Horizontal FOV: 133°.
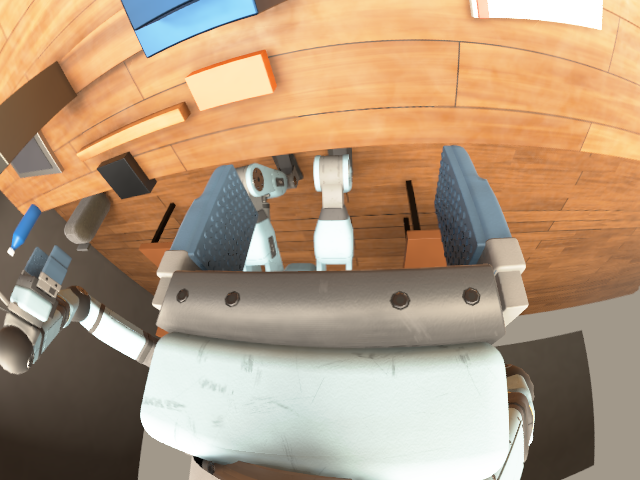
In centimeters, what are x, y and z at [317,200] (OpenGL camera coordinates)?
(-1.6, 24.9, -172.0)

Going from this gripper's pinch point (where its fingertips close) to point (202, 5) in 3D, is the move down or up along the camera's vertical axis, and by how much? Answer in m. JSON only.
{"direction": "up", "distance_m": 0.130}

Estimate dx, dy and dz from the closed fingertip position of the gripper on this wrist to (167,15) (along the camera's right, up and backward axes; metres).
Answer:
(-0.114, 0.127, 0.004)

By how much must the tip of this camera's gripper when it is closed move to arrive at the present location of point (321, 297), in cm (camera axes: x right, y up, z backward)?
(-0.8, -4.1, 6.2)

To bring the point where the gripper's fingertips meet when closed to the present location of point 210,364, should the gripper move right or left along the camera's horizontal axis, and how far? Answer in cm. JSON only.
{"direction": "left", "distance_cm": 3.6}

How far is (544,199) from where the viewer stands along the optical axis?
4.737 feet

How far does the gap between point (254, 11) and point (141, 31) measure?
93 millimetres

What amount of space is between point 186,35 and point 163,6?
0.042 meters

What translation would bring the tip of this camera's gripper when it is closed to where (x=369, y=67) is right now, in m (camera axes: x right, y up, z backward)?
(0.068, 0.240, -0.236)

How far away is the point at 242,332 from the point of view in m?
0.064

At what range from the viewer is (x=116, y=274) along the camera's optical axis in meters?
2.963

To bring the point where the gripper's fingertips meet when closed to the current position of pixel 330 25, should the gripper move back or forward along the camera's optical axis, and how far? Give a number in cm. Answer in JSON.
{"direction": "forward", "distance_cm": 18.5}

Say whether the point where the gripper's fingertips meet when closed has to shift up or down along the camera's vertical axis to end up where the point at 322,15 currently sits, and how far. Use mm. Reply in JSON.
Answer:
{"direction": "up", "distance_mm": 293}

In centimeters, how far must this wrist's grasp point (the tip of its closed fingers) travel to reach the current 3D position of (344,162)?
79.9

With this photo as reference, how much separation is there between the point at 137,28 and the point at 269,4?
9.7 cm

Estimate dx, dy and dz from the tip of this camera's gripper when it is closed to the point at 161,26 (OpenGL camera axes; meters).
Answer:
(-0.124, 0.128, -0.006)

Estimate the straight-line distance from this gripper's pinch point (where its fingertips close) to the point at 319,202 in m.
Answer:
1.619

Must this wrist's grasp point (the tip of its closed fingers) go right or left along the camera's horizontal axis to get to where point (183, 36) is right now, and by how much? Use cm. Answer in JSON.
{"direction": "left", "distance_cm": 10.7}

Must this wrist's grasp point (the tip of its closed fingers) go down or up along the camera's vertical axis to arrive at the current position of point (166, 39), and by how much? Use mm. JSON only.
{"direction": "up", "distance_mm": 121}

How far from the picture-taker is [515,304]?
0.060 metres
